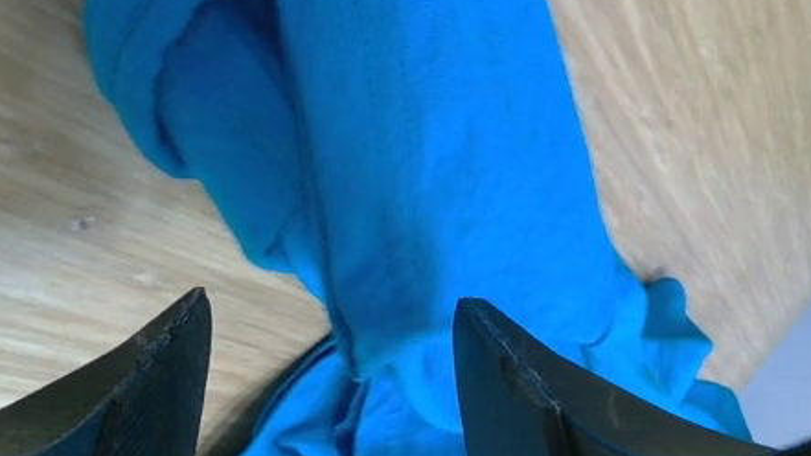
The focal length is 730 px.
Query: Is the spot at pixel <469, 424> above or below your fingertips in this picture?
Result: Below.
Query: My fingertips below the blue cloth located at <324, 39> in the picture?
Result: Yes.
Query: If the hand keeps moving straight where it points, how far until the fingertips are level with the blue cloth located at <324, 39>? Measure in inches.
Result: 0.7
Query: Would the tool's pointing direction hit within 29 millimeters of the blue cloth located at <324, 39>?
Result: No.
